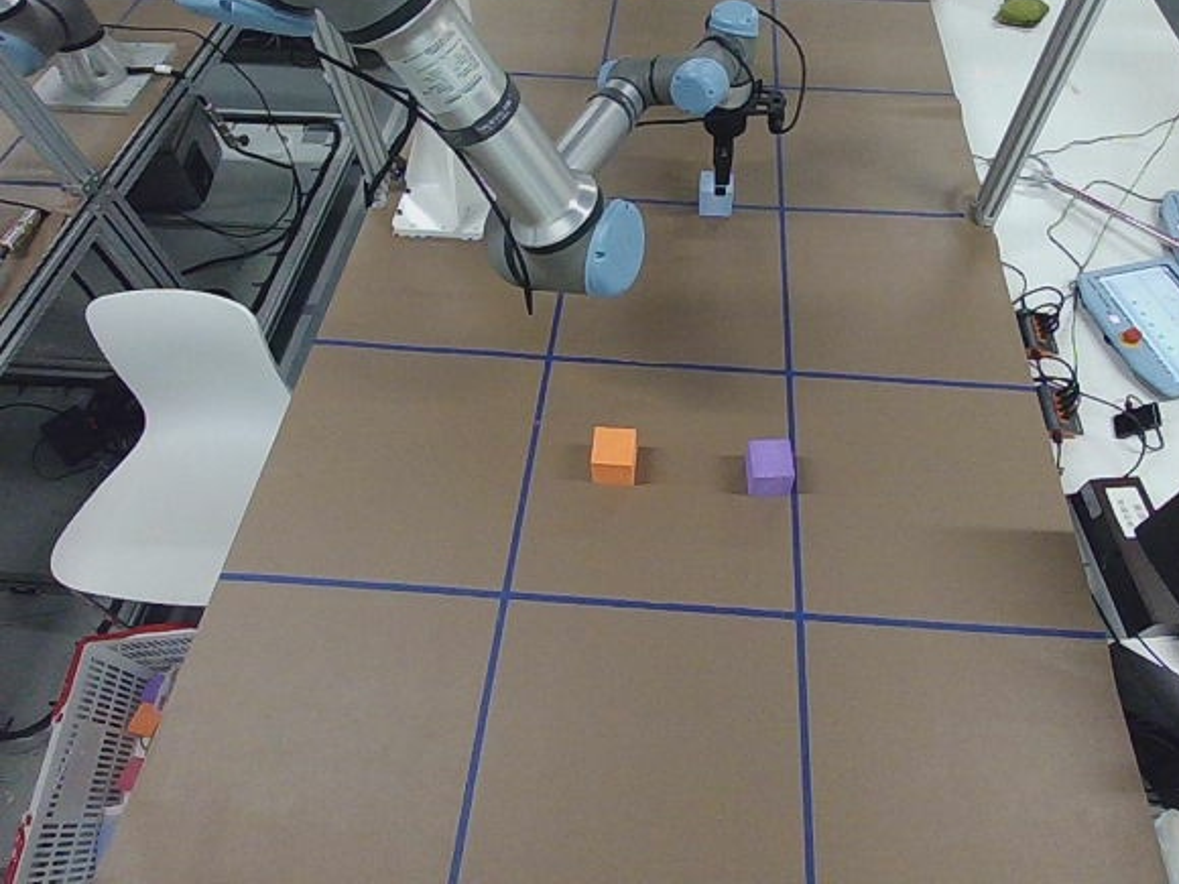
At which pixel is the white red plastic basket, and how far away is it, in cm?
(116, 687), 166.2 cm
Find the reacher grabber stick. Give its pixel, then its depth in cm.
(1037, 169), 167.8 cm
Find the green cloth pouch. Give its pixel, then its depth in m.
(1017, 9), 2.018 m
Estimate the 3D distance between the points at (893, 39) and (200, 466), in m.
1.848
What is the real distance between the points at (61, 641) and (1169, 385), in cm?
233.3
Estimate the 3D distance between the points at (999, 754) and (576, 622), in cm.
54.3
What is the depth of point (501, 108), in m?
0.731
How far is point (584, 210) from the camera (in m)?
0.844
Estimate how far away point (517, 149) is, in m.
0.763
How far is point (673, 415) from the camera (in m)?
1.183
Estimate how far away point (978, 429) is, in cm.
117.1
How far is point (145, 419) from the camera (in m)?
1.611
